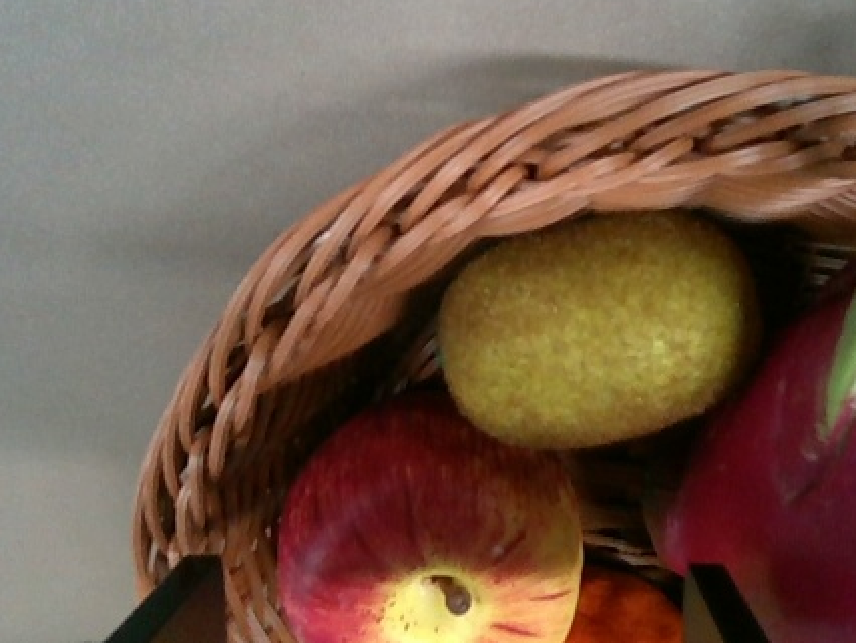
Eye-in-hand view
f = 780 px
What move in the plane at right angles to the fingers makes the tool tip face the apple head-on (cm)? 0.5 centimetres to the left and 1.7 centimetres up
how far is the green fruit off the gripper centerline, left or right (cm)? 2.7 centimetres to the right
I want to know how far the apple is from the camera. (Unit: cm) 16.0 centimetres
image from the wrist: is it up or down to get on the green fruit up
